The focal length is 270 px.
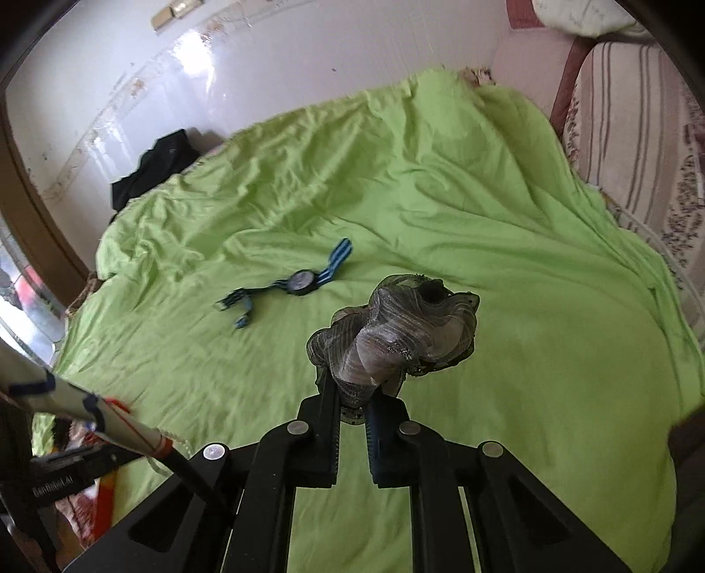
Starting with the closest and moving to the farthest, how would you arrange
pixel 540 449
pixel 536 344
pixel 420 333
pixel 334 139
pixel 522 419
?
pixel 420 333 < pixel 540 449 < pixel 522 419 < pixel 536 344 < pixel 334 139

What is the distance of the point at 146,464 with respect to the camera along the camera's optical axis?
0.215 meters

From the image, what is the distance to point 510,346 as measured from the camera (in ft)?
0.667

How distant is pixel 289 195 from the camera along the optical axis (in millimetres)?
383

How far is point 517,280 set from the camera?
8.87 inches

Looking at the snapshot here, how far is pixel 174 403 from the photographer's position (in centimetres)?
27.0

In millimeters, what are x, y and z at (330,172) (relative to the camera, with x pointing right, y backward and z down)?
(-26, -355, -187)

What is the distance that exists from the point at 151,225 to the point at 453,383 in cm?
60.2

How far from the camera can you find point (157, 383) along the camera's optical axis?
0.982ft

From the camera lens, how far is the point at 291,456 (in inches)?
2.71

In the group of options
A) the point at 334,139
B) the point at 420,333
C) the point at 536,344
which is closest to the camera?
the point at 420,333

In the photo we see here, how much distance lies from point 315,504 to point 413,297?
0.186 m

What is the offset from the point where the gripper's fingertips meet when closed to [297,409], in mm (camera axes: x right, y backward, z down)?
(-49, -107, 63)

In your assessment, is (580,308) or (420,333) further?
(580,308)

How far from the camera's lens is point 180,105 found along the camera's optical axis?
1.616 ft

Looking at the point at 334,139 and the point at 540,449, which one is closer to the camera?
the point at 540,449

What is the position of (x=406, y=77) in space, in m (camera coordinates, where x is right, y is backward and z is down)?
(0.137, -0.465, -0.535)

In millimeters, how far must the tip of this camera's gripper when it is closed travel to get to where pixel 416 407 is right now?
101

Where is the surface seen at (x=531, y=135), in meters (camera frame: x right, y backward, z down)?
(0.273, -0.274, -0.249)

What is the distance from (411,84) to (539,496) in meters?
0.471

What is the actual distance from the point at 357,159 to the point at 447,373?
0.307 meters

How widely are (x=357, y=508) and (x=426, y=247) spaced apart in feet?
0.854

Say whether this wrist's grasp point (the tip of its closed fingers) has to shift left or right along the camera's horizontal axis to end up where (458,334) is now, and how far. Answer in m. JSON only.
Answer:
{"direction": "right", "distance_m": 0.036}

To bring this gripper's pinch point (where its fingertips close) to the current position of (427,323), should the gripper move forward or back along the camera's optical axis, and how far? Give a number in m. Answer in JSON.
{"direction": "back", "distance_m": 0.044}

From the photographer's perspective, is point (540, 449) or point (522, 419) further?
point (522, 419)

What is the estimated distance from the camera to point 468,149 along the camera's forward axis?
0.863 feet

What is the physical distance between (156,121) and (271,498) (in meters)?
0.933
